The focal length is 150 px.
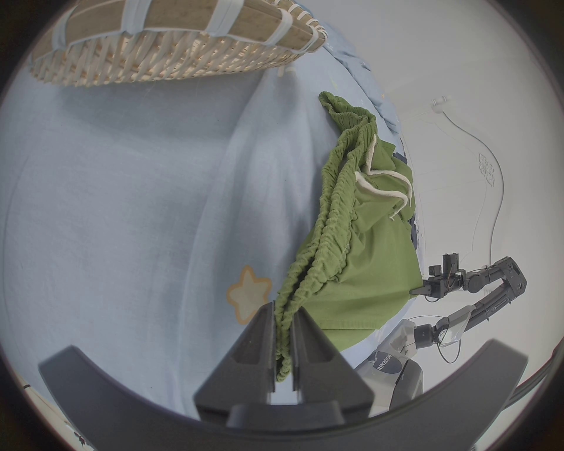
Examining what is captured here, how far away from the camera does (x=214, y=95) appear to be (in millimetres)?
91

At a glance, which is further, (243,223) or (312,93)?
(312,93)

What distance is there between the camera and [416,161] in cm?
81.8

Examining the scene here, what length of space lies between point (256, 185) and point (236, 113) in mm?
63

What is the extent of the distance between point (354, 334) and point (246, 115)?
235 millimetres

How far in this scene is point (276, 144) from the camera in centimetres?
12.6

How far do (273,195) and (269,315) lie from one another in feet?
0.27

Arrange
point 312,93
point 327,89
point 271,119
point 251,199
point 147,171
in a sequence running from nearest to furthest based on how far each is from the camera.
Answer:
point 147,171, point 251,199, point 271,119, point 312,93, point 327,89

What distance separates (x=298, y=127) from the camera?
0.489 ft

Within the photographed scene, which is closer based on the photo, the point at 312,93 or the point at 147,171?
the point at 147,171

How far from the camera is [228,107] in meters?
0.10

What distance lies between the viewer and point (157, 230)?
0.07 m

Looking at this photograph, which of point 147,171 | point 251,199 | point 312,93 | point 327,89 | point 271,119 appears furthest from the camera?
point 327,89

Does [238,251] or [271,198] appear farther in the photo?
[271,198]

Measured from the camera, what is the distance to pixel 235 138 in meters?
0.10

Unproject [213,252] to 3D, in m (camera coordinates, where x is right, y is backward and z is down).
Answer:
(-0.040, -0.084, 0.015)

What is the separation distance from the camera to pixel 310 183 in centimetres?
14.6

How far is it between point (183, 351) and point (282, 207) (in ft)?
0.39

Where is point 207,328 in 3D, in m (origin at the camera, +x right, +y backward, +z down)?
(-0.043, -0.074, 0.060)

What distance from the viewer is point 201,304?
0.244 feet

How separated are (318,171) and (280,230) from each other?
3.38 inches

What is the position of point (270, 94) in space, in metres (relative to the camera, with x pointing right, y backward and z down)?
(-0.012, -0.128, -0.137)

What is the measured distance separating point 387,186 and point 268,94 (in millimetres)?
201
